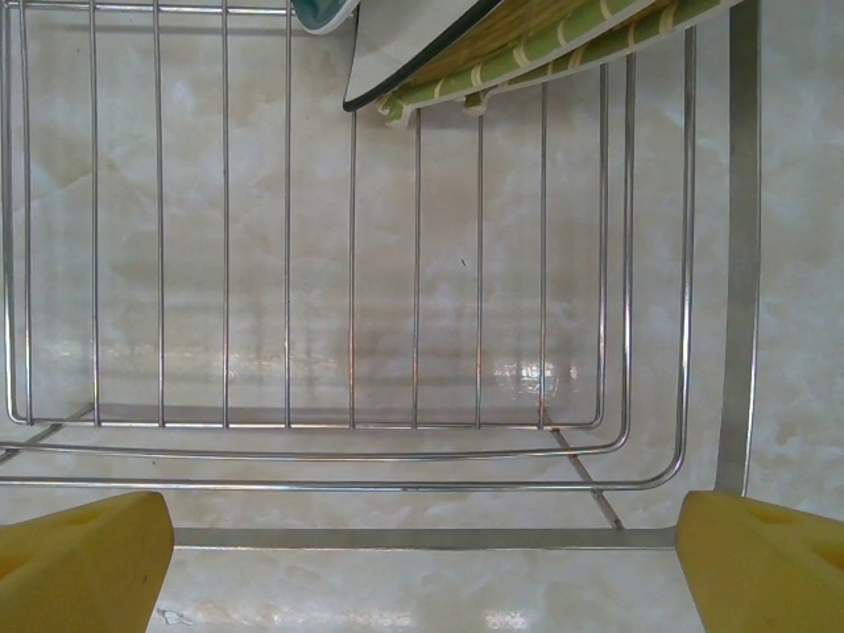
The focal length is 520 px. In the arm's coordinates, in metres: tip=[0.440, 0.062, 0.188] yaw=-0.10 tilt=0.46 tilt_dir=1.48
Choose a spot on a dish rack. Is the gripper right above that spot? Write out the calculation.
Dish rack: pixel (449, 538)
Where the gripper would land: (424, 394)
Offset right in the image ≈ 0.007 m
Offset up in the image ≈ -0.032 m
Image right, in the arm's axes = (cos(yaw), sin(yaw)) = (cos(-0.10), sin(-0.10)) = (0.995, -0.100)
Image up, in the arm's axes = (-sin(yaw), cos(yaw)) = (0.100, 0.995)
Move = offset right · image right + offset up · image up = 0.007 · (0.995, -0.100) + (-0.032) · (0.100, 0.995) = (0.004, -0.033) m
New position = tip + move = (0.440, 0.062) + (0.004, -0.033) = (0.444, 0.029) m
Distance to move = √(0.004² + (-0.033)²) = 0.033 m
Lined up (within 0.02 m)? 0.033 ≥ 0.02, so no
